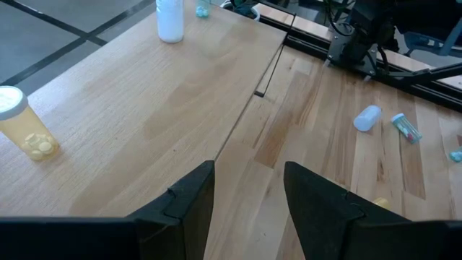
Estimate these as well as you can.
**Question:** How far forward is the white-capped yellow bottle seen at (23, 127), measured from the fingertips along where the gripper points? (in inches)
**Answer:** 2.3 inches

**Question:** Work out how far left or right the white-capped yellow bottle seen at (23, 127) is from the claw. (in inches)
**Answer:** left 6.3 inches

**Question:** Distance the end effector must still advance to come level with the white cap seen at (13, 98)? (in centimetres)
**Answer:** 5.5 centimetres

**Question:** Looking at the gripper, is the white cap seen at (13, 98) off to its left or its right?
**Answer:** left

